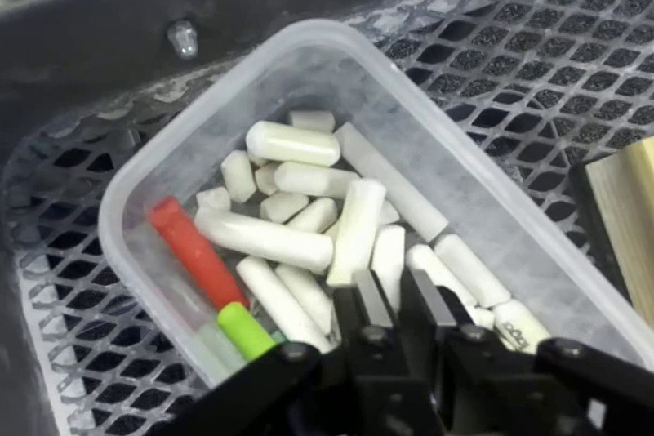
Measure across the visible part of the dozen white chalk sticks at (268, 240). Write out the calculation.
Actual size ≈ 4.4 cm
Opposite edges: (194, 222), (332, 256)
Size in pixels = √((332 − 194)² + (256 − 222)²) = 142 px
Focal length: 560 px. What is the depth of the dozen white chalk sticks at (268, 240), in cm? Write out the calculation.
Depth = focal length × actual size / size in pixels = 560 × 4.4 / 142 = 17.4 cm
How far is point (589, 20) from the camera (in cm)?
19.5
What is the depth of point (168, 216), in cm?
16.5
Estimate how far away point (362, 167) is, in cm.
18.1
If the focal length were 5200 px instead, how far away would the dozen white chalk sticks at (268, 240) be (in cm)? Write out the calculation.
Depth = focal length × actual size / size in pixels = 5200 × 4.4 / 142 = 161.1 cm
